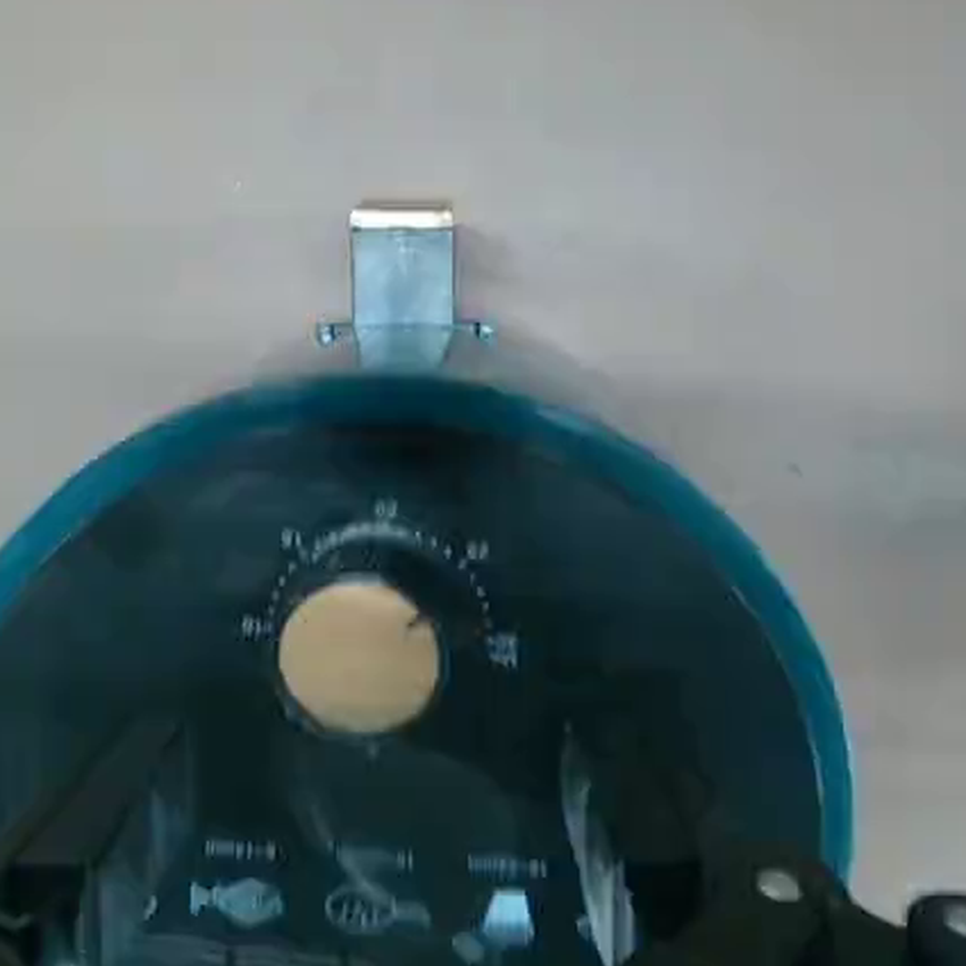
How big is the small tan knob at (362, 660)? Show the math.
True size ≈ 3.0 cm
Opposite edges: (303, 601), (417, 715)
Size in the image = sqrt((417 - 303)^2 + (715 - 601)^2) = 161 px
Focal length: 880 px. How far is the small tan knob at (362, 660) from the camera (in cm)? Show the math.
Depth = focal length * true size / size in the image = 880 * 3.0 / 161 = 16.4 cm
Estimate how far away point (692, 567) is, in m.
0.182
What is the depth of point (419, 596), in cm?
16.5
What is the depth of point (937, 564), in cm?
44.5
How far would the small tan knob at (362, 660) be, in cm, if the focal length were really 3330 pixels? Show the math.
Depth = focal length * true size / size in the image = 3330 * 3.0 / 161 = 62.0 cm
